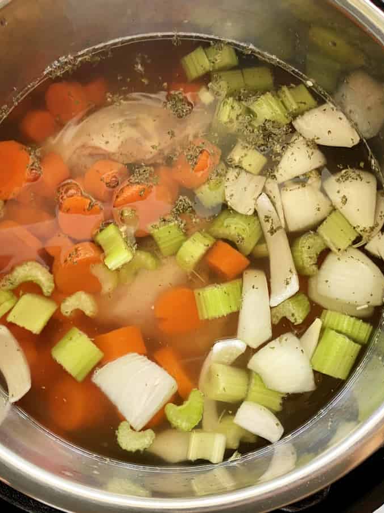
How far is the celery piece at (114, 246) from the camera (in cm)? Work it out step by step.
Endpoints: (103, 228), (123, 266)
Real span ≈ 2.1 cm
Apparent span = √((123 − 103)² + (266 − 228)²) = 43 px
Focal length ≈ 650 px
Distance = focal length × real span / apparent span = 650 × 2.1 / 43 = 31.7 cm
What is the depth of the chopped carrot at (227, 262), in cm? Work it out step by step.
Endpoints: (209, 248), (241, 273)
Real span ≈ 2.1 cm
Apparent span = √((241 − 209)² + (273 − 248)²) = 41 px
Distance = focal length × real span / apparent span = 650 × 2.1 / 41 = 33.3 cm
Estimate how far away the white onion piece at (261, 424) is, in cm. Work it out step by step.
Endpoints: (237, 410), (283, 433)
Real span ≈ 2.5 cm
Apparent span = √((283 − 237)² + (433 − 410)²) = 51 px
Distance = focal length × real span / apparent span = 650 × 2.5 / 51 = 31.9 cm
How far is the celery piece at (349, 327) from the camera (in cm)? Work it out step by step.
Endpoints: (322, 313), (370, 336)
Real span ≈ 2.7 cm
Apparent span = √((370 − 322)² + (336 − 313)²) = 53 px
Distance = focal length × real span / apparent span = 650 × 2.7 / 53 = 33.1 cm
